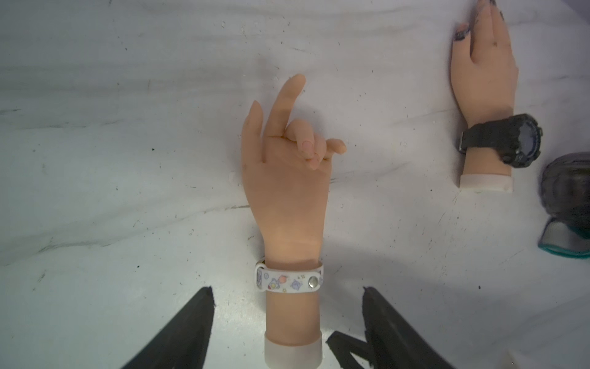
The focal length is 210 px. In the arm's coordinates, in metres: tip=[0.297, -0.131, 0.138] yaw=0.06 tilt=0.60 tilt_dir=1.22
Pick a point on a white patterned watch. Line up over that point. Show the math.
White patterned watch: at (273, 281)
Spot straight below the gripper: (263, 251)
Offset right in the picture ≈ 0.006 m
Offset up in the picture ≈ -0.018 m
Picture right, in the arm's axes = (cos(yaw), sin(yaw)) = (cos(0.06), sin(0.06)) = (0.998, 0.060)
Picture up, in the arm's axes = (-sin(yaw), cos(yaw)) = (-0.060, 0.998)
Move = offset right · picture right + offset up · picture up = 0.006 · (0.998, 0.060) + (-0.018) · (-0.060, 0.998) = (0.007, -0.018) m
New position = tip + move = (0.297, -0.131) + (0.007, -0.018) = (0.304, -0.149) m
Distance to move = √(0.007² + (-0.018)²) = 0.019 m
Lined up to begin with (within 0.02 m)? 0.019 < 0.02, so yes
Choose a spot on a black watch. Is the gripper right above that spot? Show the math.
Black watch: at (513, 135)
Spot straight below the gripper: (263, 251)
Offset right in the picture ≈ 0.259 m
Offset up in the picture ≈ 0.105 m
Picture right, in the arm's axes = (cos(yaw), sin(yaw)) = (cos(0.06), sin(0.06)) = (0.998, 0.060)
Picture up, in the arm's axes = (-sin(yaw), cos(yaw)) = (-0.060, 0.998)
Move = offset right · picture right + offset up · picture up = 0.259 · (0.998, 0.060) + 0.105 · (-0.060, 0.998) = (0.252, 0.120) m
New position = tip + move = (0.297, -0.131) + (0.252, 0.120) = (0.549, -0.011) m
Distance to move = √(0.252² + 0.120²) = 0.279 m
Lined up (within 0.02 m)? 0.279 ≥ 0.02, so no
